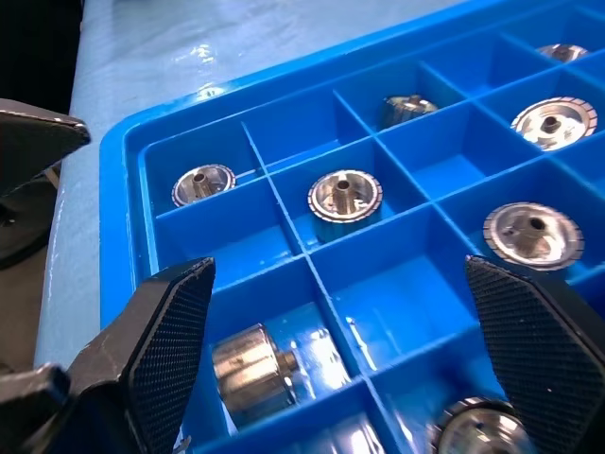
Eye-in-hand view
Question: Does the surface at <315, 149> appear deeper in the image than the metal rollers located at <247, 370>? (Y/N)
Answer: Y

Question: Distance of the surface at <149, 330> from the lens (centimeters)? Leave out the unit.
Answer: 6.7

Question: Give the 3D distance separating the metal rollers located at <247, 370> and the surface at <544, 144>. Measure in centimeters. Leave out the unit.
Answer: 17.3

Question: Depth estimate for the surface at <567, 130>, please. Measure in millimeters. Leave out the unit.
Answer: 177

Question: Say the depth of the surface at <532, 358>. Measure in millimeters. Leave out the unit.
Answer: 74

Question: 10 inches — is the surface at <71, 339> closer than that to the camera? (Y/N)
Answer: Y

